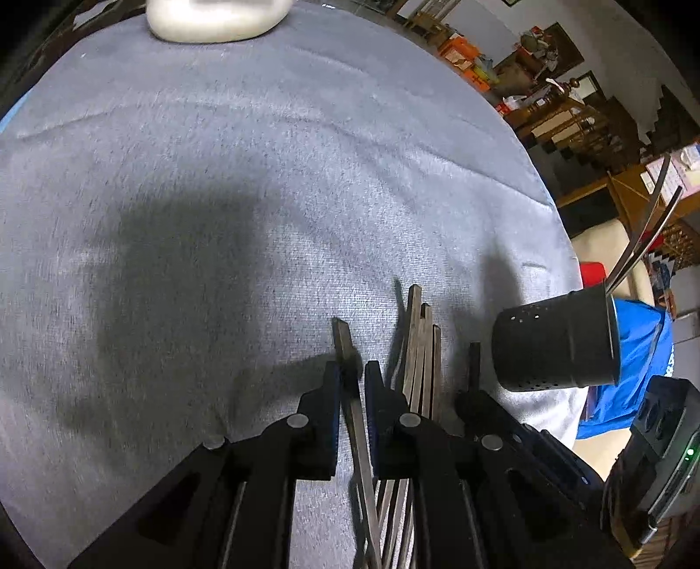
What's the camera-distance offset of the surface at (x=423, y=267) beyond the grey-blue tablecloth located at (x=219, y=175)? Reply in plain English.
by 2.0 in
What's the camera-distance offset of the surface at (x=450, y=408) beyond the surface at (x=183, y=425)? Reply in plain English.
by 2.6 in
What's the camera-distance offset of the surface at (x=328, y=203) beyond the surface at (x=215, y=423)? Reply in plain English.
by 2.0 in
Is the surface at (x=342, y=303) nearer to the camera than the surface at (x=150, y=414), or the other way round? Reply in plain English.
I'd say the surface at (x=150, y=414).
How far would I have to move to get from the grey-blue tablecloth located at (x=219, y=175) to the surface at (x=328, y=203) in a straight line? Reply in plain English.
Straight line: 2.5 in.
